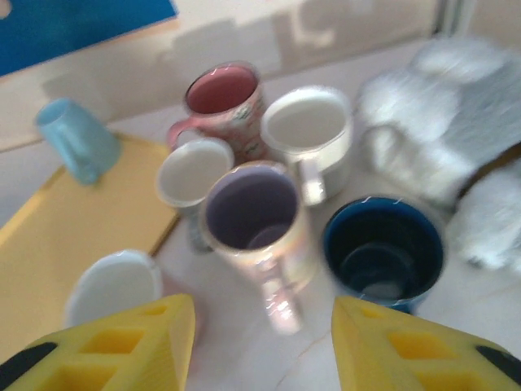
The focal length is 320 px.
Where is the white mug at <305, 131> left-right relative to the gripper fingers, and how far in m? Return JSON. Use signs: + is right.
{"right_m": 0.04}
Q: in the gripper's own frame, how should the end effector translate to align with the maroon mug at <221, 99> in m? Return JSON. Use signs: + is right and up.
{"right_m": -0.05, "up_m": 0.00}
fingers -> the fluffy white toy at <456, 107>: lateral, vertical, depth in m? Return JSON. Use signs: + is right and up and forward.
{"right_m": 0.16, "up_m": 0.02, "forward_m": 0.20}
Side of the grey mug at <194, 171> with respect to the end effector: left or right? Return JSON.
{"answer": "left"}
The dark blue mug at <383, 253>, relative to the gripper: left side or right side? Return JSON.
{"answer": "right"}
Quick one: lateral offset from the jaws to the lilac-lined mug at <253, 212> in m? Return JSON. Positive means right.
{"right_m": -0.01}
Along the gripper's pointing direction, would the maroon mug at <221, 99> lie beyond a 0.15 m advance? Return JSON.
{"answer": true}
